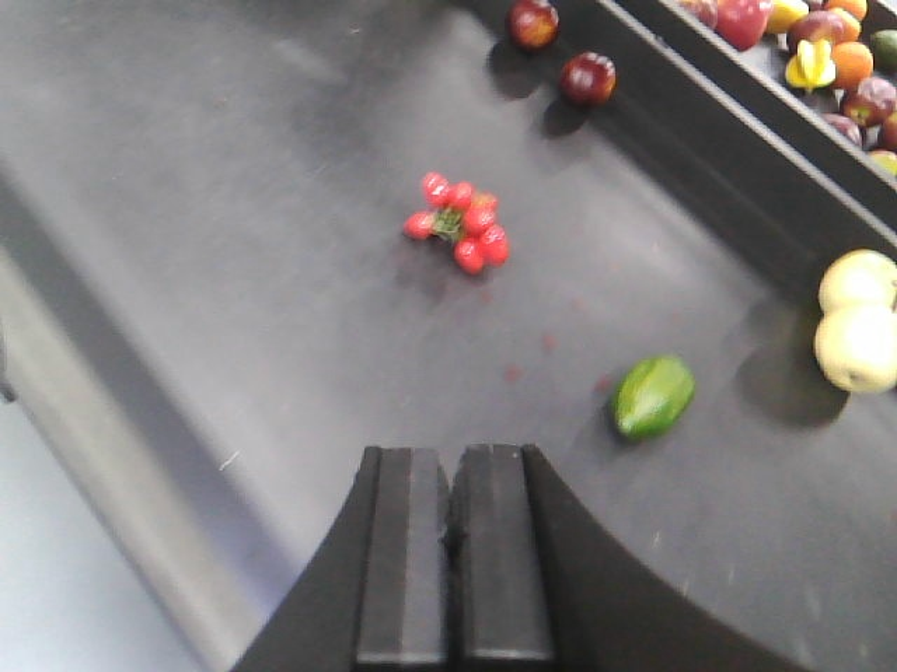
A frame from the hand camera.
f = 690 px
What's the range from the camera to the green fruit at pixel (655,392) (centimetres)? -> Its depth is about 52.0 centimetres.
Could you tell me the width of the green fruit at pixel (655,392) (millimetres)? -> I'd say 49 millimetres.
